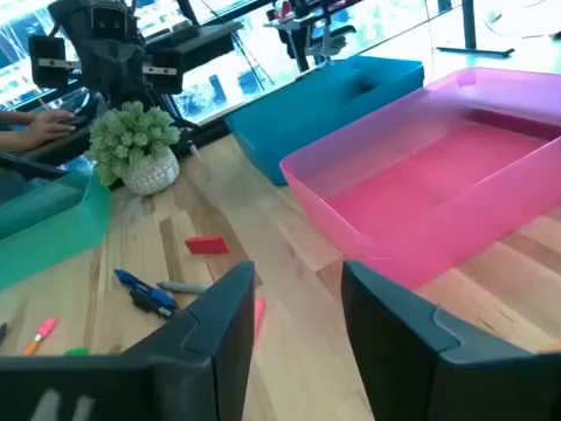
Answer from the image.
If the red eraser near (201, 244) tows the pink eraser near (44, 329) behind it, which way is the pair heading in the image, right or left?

right

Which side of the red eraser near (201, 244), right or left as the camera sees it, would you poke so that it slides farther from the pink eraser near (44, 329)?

left

